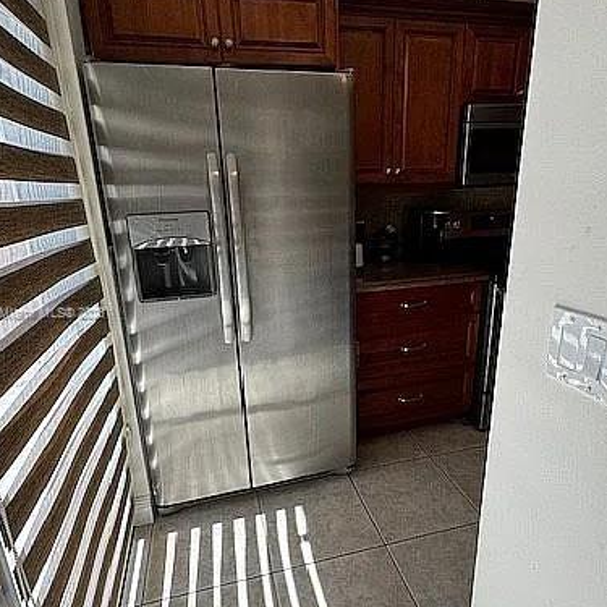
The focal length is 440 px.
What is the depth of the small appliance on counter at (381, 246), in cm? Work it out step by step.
Endpoints: (385, 224), (385, 263)
True size ≈ 23.2 cm
Apparent size = 263 − 224 = 39 px
Depth = focal length × true size ÷ apparent size = 440 × 23.2 ÷ 39 = 261.7 cm
